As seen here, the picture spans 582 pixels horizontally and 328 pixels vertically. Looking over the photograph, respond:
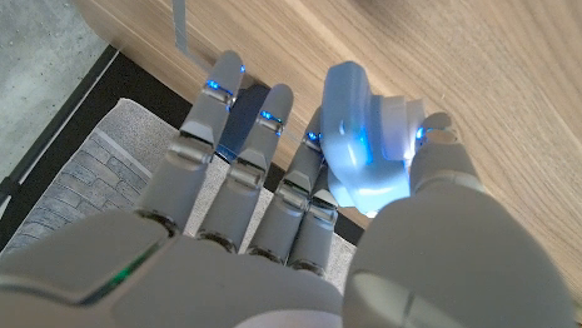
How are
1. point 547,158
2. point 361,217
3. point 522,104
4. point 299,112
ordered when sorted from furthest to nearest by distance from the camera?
1. point 361,217
2. point 299,112
3. point 547,158
4. point 522,104

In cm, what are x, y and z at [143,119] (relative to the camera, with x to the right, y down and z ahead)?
(-31.5, -8.6, 63.2)

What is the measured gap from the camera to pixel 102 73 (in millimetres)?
667

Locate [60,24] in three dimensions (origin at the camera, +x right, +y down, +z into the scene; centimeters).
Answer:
(-44.3, -24.7, 59.4)

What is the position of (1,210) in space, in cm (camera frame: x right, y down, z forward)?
(-56.1, 8.7, 57.9)

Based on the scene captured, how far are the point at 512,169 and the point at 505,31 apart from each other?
5.96 inches

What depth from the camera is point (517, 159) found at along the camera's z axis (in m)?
0.25

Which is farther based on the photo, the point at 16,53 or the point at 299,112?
the point at 16,53

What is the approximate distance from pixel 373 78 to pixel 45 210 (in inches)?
24.91

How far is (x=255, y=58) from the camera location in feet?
1.20

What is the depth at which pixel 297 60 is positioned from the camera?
1.054 ft

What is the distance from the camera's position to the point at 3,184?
1.890 feet

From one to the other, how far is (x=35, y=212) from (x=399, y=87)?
2.145ft

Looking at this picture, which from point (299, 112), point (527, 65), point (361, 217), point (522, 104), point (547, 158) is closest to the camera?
point (527, 65)

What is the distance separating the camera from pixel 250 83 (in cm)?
43.3

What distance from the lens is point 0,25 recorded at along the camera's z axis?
0.49m

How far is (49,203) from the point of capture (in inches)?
21.91

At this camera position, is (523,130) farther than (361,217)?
No

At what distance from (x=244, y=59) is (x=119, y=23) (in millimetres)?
294

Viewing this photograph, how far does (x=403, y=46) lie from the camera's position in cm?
22.5

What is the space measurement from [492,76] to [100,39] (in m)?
0.82

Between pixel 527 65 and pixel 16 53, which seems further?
pixel 16 53

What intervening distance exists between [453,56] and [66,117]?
731mm
